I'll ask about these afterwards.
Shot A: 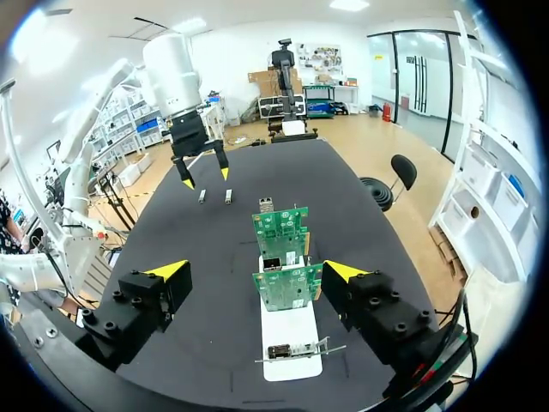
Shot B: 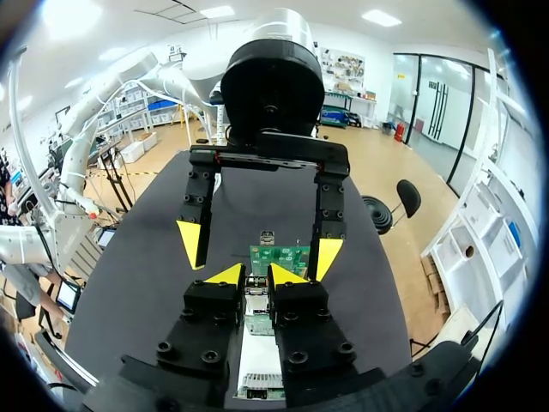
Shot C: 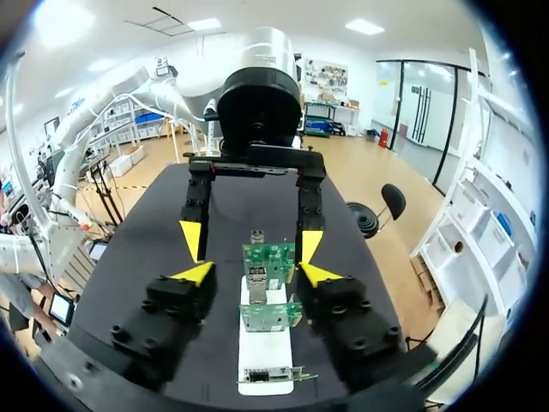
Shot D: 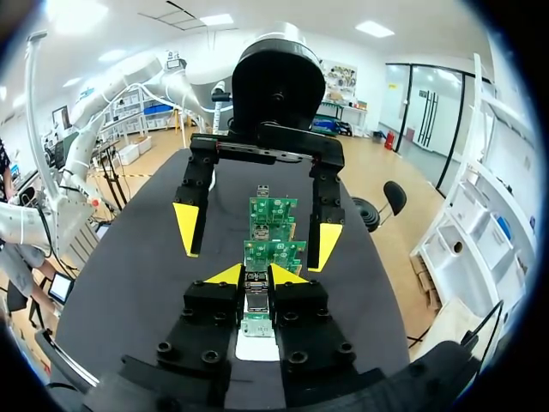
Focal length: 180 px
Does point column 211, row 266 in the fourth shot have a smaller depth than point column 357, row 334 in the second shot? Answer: no
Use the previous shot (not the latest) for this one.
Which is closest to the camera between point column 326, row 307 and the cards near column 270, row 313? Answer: point column 326, row 307
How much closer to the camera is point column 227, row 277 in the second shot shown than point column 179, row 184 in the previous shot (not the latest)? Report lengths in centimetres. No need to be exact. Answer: 50 cm
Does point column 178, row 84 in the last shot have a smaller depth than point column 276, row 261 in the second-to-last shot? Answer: no
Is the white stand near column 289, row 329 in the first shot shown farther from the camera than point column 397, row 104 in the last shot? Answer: no
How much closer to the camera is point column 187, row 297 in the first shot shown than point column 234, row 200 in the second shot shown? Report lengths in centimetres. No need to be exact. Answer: 20 cm
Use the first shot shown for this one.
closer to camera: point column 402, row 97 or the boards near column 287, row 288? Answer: the boards near column 287, row 288
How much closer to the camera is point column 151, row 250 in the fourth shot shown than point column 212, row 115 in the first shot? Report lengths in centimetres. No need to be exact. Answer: 199 cm
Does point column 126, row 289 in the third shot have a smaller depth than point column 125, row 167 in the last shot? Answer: yes
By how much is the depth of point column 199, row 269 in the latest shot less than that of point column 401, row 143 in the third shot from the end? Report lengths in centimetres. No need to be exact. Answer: 268 cm
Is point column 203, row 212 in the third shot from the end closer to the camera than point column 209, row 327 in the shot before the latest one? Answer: yes
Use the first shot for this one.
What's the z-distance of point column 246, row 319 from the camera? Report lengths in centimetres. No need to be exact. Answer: ~24 cm
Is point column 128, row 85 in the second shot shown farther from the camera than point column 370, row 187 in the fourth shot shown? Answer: yes
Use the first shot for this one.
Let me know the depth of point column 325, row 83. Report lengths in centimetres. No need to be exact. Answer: ~332 cm
